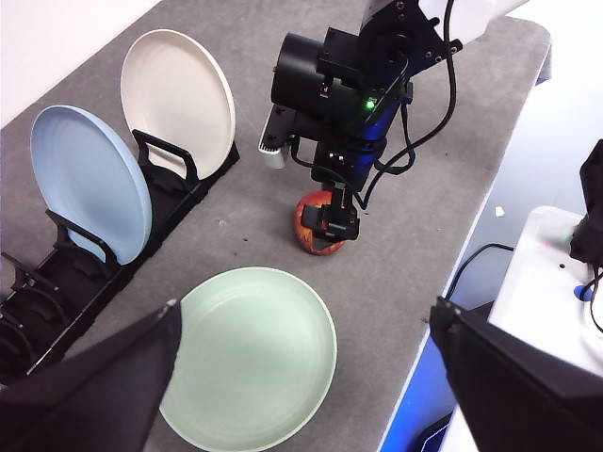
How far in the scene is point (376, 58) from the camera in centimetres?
32.3

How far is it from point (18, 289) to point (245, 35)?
23.52 inches

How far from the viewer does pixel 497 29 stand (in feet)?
2.530

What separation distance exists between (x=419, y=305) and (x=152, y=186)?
0.408 meters

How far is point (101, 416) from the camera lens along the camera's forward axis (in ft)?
0.292

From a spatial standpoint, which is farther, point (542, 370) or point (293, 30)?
point (293, 30)

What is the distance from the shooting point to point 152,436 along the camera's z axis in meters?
0.446

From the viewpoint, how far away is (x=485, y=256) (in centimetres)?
136.8

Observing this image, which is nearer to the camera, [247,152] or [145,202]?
[145,202]

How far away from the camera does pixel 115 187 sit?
0.511m

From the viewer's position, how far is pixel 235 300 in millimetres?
517

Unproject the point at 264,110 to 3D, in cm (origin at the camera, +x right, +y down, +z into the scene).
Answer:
(-7.3, -19.4, 71.2)

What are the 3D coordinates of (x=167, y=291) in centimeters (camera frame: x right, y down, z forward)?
(-17.8, 8.2, 54.1)

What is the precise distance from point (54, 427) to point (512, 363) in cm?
9.0

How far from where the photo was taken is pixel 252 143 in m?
0.672

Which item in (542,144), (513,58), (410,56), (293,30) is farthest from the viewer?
(542,144)

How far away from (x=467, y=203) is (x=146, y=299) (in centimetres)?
43.1

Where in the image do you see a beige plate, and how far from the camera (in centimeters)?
[180, 99], 59.6 centimeters
